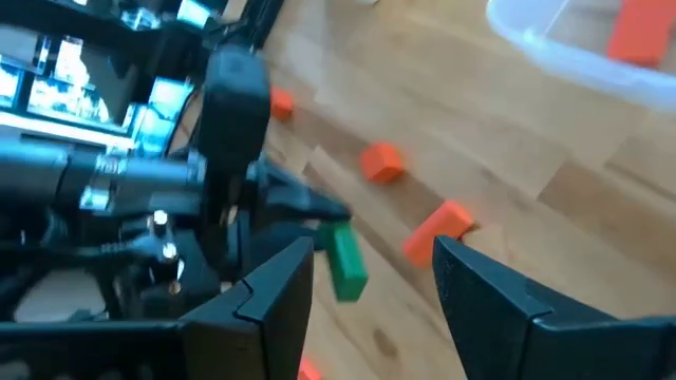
width across the green block: 0.8 inches.
distance camera to the green block: 7.8 inches.
max dimension of the green block: 1.9 inches.
